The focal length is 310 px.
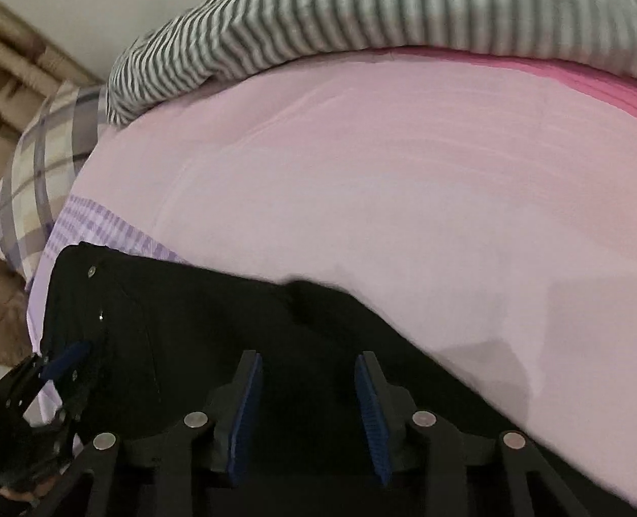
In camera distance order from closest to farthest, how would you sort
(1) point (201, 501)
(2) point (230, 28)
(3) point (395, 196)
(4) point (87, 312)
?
1. (1) point (201, 501)
2. (3) point (395, 196)
3. (4) point (87, 312)
4. (2) point (230, 28)

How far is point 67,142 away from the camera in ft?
1.567

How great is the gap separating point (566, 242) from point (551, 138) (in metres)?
0.075

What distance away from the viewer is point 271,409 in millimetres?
126

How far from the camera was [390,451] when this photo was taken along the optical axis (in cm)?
6.6

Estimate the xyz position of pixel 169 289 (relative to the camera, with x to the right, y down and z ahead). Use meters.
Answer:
(-0.091, 0.018, 0.176)

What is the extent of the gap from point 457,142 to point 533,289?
97mm

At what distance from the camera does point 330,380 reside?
0.129 meters

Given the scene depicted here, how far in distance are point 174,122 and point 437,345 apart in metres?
0.351

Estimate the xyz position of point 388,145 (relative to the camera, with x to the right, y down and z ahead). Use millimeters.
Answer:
(44, -71, 182)

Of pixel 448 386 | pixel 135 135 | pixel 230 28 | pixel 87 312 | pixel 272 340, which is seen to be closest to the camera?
pixel 448 386

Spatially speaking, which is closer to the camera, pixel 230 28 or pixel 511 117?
pixel 511 117

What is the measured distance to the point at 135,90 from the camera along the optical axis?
344mm

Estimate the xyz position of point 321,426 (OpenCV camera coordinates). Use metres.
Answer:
(0.002, 0.072, 0.120)

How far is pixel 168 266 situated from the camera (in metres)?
0.186

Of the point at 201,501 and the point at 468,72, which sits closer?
the point at 201,501

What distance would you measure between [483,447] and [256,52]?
33.8cm

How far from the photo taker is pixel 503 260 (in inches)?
5.19

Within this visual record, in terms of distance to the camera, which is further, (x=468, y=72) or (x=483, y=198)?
(x=468, y=72)

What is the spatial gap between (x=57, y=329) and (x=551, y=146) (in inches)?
15.66

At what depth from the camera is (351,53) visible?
0.239 m

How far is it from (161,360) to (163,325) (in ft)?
0.068

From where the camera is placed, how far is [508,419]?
0.103 m
